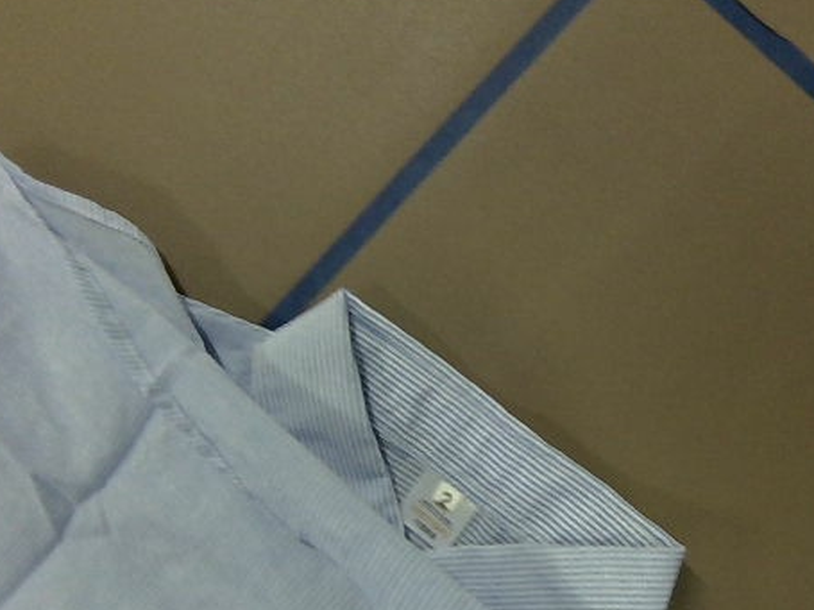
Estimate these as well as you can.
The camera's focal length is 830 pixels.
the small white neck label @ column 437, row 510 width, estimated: 25 mm
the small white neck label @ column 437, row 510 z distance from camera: 321 mm
